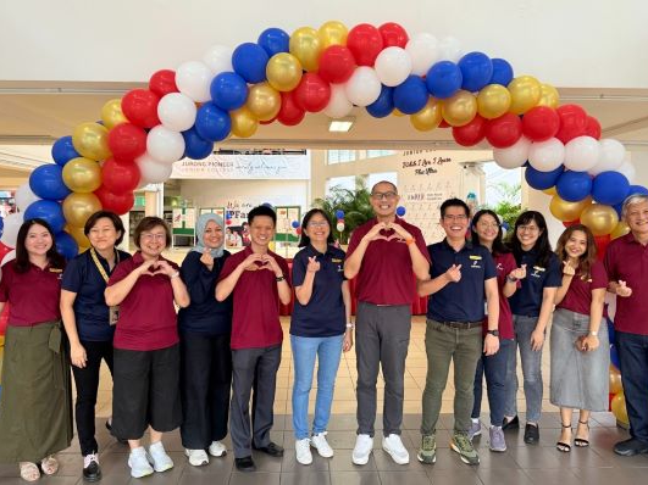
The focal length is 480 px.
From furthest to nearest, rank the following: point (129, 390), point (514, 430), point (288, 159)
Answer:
point (288, 159) > point (514, 430) > point (129, 390)

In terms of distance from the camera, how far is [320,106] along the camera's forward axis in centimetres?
278

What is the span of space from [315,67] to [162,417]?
84.1 inches

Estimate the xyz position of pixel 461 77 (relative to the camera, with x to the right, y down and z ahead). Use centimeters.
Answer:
(81, -97, 279)

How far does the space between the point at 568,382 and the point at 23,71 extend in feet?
13.9

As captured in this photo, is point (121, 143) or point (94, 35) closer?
point (121, 143)

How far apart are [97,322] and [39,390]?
479 millimetres

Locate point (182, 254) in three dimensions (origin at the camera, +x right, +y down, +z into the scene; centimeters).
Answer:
(-570, 46, 1921)

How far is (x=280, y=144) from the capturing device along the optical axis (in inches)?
250

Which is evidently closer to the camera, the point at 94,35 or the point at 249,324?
the point at 249,324

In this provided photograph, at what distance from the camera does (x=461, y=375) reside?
9.05 feet

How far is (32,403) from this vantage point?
2545 millimetres

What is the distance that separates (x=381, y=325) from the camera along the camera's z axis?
269cm

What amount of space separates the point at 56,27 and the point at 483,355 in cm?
366

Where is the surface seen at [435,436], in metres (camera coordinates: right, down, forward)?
(0.67, 1.17, 2.87)

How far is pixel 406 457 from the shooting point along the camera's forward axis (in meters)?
2.79

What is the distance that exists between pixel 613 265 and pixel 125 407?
2.96 m

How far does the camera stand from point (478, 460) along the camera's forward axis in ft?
9.30

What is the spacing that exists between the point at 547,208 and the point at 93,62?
254 inches

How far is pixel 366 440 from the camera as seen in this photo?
2.79 m

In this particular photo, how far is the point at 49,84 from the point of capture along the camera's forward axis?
11.6ft

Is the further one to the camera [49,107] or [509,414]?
[49,107]

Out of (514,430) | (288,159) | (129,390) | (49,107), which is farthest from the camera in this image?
(288,159)
